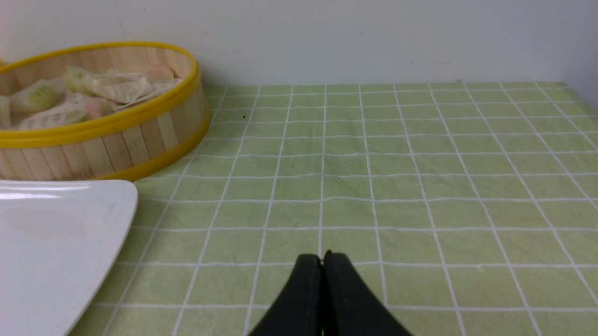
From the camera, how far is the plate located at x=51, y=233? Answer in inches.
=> approximately 14.4 in
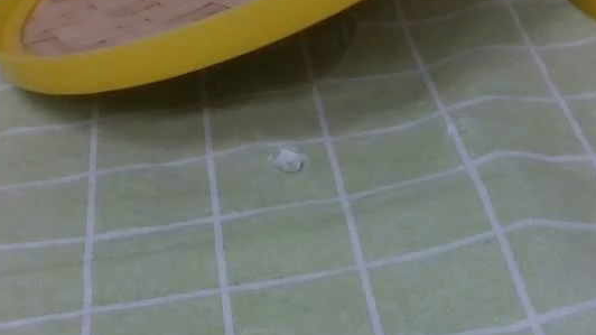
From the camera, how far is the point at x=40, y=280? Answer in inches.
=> approximately 14.0 in
